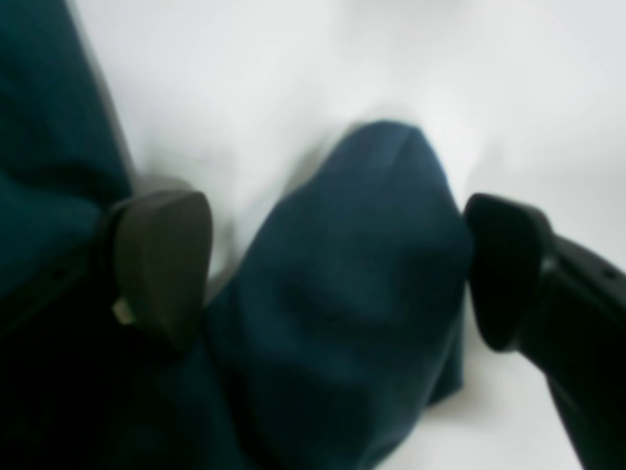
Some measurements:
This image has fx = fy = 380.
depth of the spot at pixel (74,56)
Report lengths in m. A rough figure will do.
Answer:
0.11 m
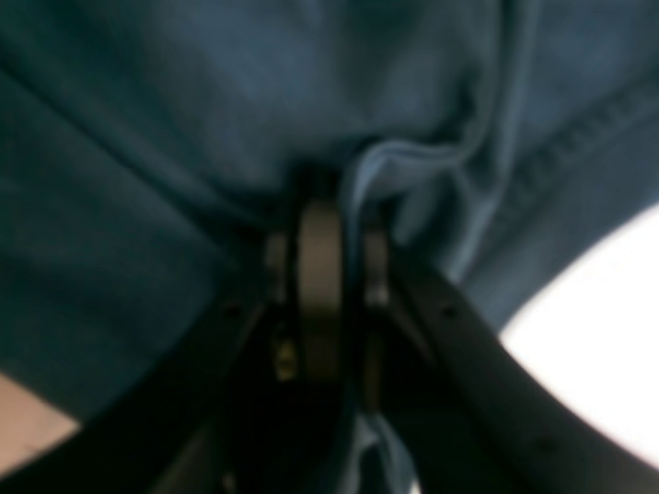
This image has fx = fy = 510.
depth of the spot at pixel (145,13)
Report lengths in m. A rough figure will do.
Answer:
0.11 m
